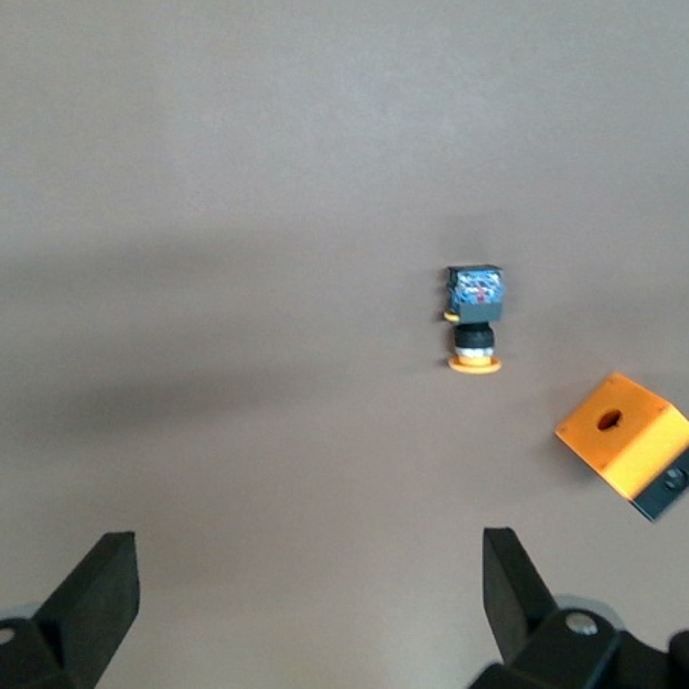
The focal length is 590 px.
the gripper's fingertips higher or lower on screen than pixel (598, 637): Higher.
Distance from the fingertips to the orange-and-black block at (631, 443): 32.6 cm.
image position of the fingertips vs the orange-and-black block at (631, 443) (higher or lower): Lower.
